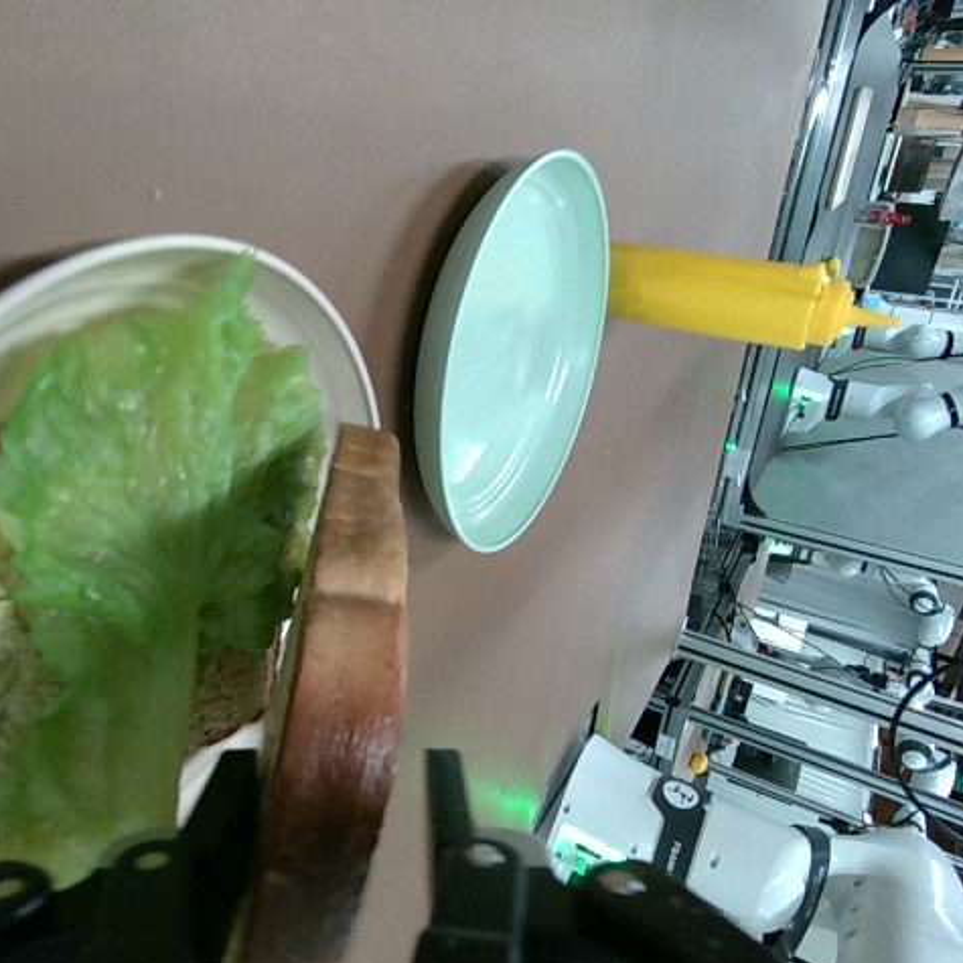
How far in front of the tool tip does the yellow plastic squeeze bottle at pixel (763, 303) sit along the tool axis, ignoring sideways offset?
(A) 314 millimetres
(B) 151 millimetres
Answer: (A)
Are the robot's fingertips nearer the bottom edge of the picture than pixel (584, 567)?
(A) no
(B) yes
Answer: (B)
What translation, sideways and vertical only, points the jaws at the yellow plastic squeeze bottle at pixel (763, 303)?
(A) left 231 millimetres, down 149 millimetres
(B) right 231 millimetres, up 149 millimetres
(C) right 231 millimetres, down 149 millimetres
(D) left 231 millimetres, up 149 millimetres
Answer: (B)
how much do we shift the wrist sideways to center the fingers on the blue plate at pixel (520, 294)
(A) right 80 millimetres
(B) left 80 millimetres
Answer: (A)
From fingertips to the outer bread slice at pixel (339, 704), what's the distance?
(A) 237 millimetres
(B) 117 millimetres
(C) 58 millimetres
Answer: (C)
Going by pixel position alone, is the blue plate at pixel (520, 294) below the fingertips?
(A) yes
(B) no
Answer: (B)
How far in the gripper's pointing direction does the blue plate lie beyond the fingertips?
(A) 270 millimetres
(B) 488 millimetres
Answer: (A)
